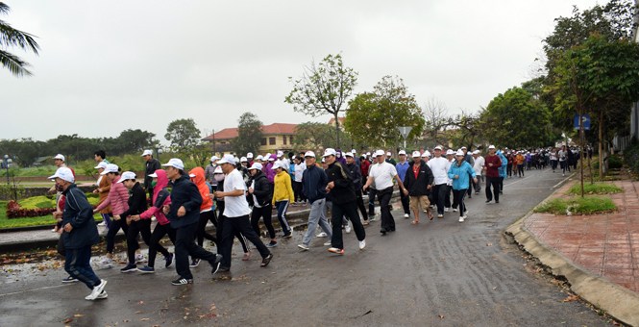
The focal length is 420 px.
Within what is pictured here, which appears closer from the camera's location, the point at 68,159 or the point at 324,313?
the point at 324,313

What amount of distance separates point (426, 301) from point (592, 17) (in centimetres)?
2692

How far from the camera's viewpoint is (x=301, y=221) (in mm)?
12297

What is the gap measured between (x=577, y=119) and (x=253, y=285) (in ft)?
39.1

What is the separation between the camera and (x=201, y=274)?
6734 mm

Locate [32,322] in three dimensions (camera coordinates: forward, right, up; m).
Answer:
(4.78, -3.24, -1.80)

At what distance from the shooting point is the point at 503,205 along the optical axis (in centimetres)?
1288

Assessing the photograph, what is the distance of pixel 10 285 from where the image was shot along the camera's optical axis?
6.58 m

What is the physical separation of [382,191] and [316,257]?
2.75 metres

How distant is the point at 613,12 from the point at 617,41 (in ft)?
34.4

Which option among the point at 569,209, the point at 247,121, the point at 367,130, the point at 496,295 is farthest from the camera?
the point at 247,121

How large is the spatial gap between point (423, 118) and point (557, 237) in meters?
23.8

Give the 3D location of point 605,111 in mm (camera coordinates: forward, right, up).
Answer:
(17453, 11804, 2159)

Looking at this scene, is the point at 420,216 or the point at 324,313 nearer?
the point at 324,313

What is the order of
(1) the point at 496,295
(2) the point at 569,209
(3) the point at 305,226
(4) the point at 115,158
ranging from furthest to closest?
(4) the point at 115,158 → (3) the point at 305,226 → (2) the point at 569,209 → (1) the point at 496,295

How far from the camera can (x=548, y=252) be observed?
631 cm

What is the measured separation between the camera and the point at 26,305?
17.9 ft

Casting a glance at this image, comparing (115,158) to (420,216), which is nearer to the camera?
(420,216)

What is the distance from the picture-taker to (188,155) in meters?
21.5

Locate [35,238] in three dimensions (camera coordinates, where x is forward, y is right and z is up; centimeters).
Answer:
(1009, -678, -178)

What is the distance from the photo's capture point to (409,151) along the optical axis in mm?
50938

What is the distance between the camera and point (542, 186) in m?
18.7

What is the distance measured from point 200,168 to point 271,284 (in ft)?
8.73
